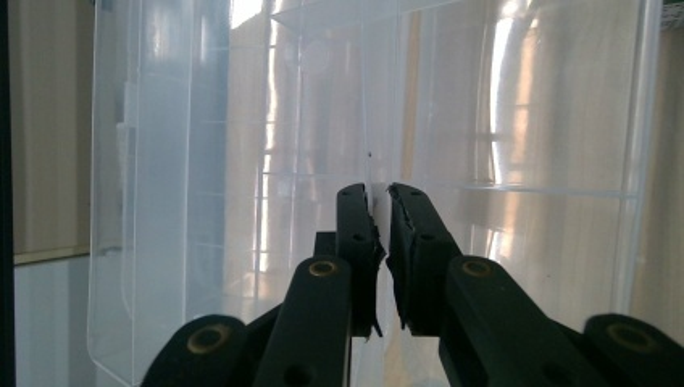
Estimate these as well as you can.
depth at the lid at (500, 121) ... 26 cm.
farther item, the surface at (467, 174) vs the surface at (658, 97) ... The surface at (467, 174).
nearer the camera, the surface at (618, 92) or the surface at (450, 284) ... The surface at (450, 284).
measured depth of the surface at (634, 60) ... 22 cm.
